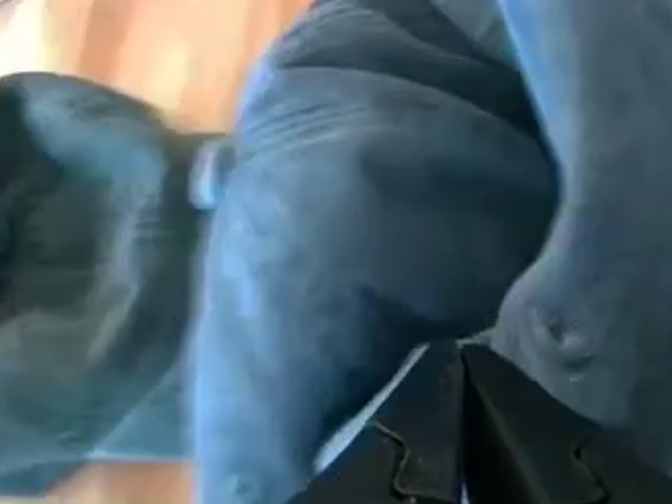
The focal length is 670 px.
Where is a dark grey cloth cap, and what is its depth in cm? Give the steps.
Pixel: (17, 320)
Edges: (9, 491), (38, 74)
Apparent size = √((38 − 9)² + (491 − 74)²) = 418 px
True size ≈ 19.1 cm
Distance from the camera = focal length × true size ÷ apparent size = 670 × 19.1 ÷ 418 = 30.6 cm
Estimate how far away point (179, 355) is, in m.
0.268
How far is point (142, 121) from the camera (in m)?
0.303
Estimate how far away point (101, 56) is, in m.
0.404
